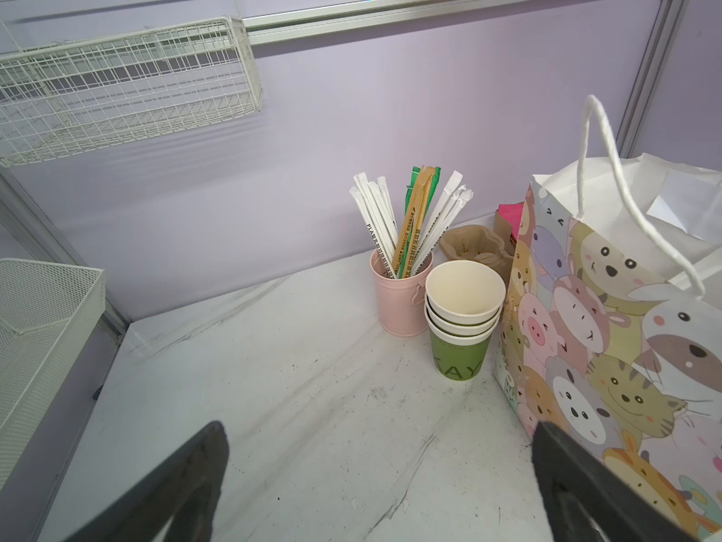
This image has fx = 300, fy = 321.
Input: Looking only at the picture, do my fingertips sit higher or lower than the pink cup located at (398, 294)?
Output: lower
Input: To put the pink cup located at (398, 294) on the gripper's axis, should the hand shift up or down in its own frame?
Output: down
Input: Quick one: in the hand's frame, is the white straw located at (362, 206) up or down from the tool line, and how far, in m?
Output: 0.040 m down
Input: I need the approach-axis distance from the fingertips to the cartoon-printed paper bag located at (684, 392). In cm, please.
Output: 5.2 cm
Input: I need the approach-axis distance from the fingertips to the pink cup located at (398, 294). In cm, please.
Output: 30.7 cm
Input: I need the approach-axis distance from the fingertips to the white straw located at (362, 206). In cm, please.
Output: 38.2 cm
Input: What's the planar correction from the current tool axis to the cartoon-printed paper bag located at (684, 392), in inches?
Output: 6.3 in right; 1.5 in down
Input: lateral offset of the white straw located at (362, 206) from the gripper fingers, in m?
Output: 0.024 m left
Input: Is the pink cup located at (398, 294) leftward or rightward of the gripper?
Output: right
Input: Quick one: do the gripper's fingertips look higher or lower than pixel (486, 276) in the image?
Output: lower
